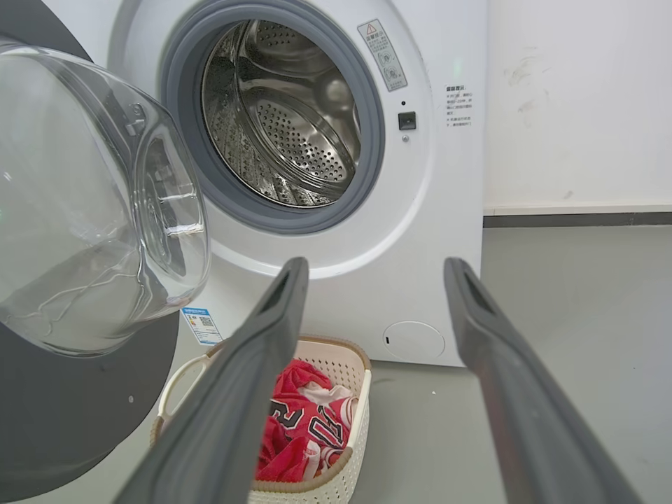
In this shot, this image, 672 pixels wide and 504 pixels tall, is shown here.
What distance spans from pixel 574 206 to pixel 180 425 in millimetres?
1176

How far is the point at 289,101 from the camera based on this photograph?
0.856 meters

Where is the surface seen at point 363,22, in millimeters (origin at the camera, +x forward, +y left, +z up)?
(395, -32, 269)

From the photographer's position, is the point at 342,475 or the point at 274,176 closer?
the point at 342,475

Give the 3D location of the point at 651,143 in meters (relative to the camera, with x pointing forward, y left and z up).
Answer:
(0.826, -0.843, 0.293)

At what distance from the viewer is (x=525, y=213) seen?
1017mm

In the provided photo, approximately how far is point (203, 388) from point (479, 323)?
0.062 metres

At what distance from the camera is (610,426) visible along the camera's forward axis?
20.28 inches

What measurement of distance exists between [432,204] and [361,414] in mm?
296

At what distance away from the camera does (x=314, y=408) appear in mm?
556

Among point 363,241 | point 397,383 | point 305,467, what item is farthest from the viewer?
point 397,383

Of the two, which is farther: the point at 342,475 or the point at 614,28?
the point at 614,28

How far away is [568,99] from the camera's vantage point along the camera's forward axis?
0.836m

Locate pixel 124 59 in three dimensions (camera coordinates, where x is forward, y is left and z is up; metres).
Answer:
(0.513, 0.303, 0.277)

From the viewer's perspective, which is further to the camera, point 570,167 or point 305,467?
point 570,167

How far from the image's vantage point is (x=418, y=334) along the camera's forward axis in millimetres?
615

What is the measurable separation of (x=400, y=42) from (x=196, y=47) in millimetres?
281

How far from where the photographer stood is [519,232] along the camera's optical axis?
40.83 inches

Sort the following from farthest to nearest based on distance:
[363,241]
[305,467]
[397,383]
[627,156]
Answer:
[627,156], [397,383], [363,241], [305,467]

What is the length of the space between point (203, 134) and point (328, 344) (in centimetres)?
41.3

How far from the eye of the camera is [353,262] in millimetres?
577

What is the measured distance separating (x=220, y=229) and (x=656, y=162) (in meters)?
1.117

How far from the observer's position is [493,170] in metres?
0.984
